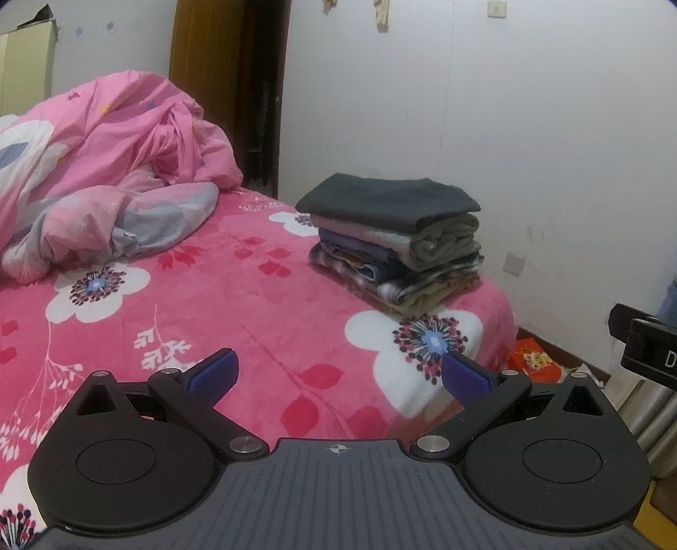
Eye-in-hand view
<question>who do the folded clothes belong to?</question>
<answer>i can't tell from the photo who owns them.</answer>
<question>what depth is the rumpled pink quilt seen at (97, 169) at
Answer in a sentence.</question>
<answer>I'd say 60.5 centimetres.</answer>
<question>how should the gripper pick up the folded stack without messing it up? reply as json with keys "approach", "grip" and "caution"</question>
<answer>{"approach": "come in level from the side and get a finger under the bottom layer", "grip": "hold it gently but firmly from above and below", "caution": "lift slowly and keep it level so the layers don't slide or unfold"}</answer>
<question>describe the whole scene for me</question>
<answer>it's a bedroom with a bed covered in a pink flowered sheet, with a bunched-up pink quilt on the left and a stack of folded fabric near the right edge. behind the bed there are pale walls and a brown door standing open. a dark gripper with two fingers is in the foreground.</answer>
